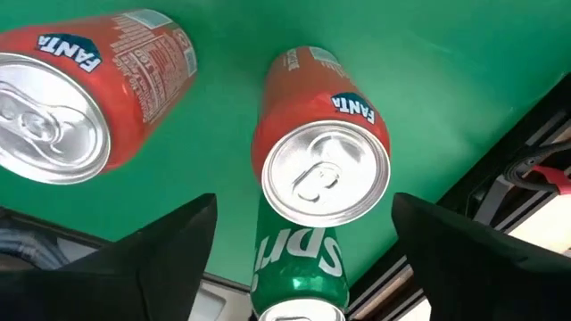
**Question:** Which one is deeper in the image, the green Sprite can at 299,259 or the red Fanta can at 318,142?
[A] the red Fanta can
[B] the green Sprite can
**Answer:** [B] the green Sprite can

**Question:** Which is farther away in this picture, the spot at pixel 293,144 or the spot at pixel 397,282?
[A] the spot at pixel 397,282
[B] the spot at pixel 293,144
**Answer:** [A] the spot at pixel 397,282

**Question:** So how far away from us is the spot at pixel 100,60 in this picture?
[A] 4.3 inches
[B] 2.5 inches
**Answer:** [A] 4.3 inches

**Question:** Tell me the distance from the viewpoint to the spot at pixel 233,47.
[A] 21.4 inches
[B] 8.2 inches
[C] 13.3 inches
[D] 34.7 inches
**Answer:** [B] 8.2 inches

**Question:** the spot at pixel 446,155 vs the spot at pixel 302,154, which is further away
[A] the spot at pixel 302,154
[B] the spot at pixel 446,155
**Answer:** [B] the spot at pixel 446,155

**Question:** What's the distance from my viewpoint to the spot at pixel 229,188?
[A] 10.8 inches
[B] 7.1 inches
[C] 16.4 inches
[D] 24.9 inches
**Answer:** [A] 10.8 inches

